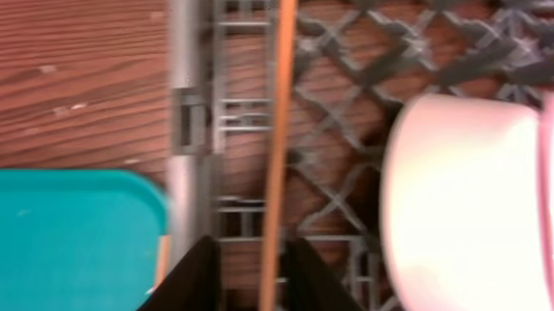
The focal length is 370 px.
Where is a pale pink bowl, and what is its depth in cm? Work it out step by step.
Pixel: (462, 238)
Endpoints: (383, 219), (538, 207)
Apparent size = sqrt((538 - 383)**2 + (219 - 207)**2) = 155 px
Real size ~ 5.9 cm
Distance = focal length * real size / apparent size = 370 * 5.9 / 155 = 14.1 cm
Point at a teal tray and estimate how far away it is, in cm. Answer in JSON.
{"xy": [23, 246], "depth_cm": 25.3}
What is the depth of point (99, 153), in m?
0.26
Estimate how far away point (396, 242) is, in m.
0.15
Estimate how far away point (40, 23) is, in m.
0.27
